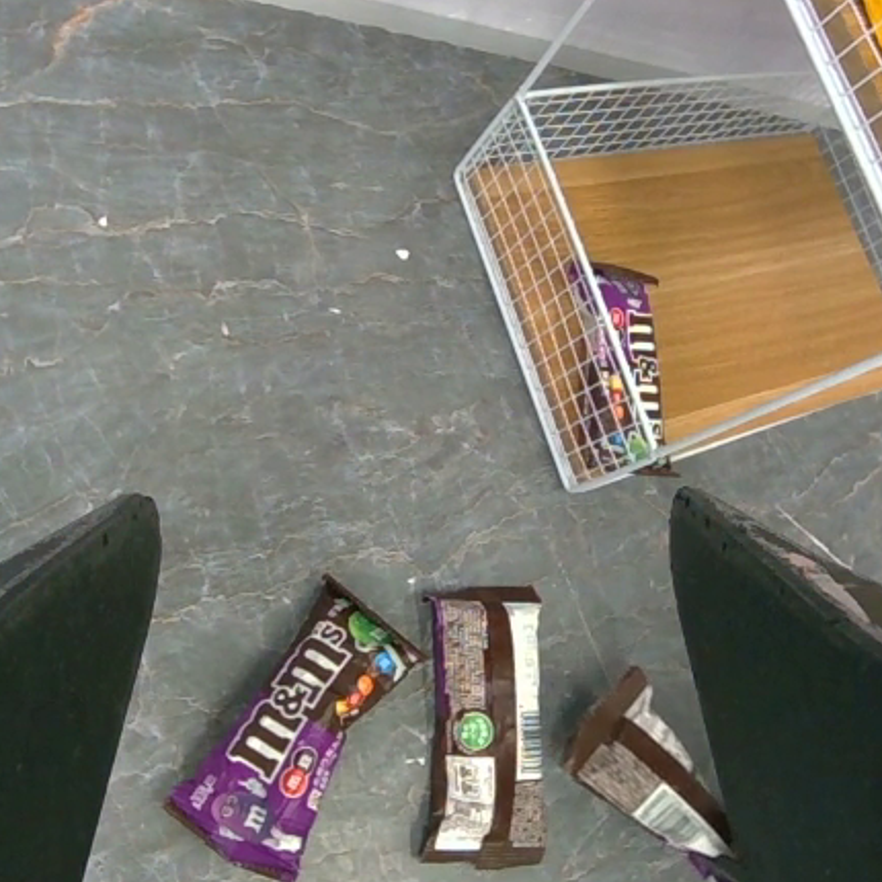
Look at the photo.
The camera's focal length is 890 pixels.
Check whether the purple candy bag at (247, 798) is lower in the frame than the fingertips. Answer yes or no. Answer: Yes.
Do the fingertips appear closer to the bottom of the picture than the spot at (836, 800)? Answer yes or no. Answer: No.
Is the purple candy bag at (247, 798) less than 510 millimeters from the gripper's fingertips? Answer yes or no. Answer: yes
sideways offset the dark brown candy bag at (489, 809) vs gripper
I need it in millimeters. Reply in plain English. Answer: It's 33 millimeters right.
